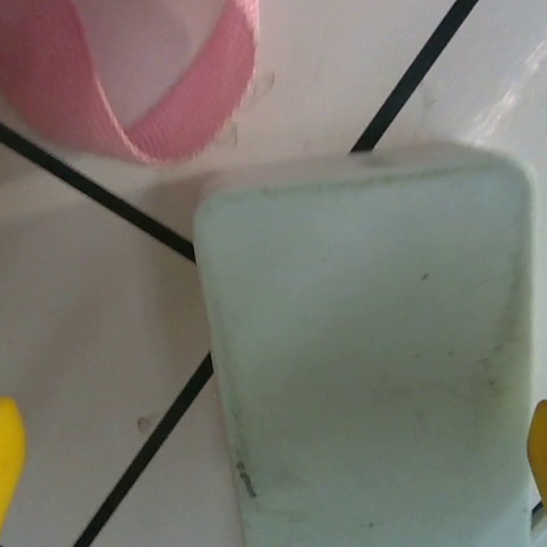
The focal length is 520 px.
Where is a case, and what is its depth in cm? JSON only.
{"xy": [374, 324], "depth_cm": 9.9}
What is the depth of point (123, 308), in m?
0.122
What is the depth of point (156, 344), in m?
0.125
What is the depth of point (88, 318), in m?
0.122
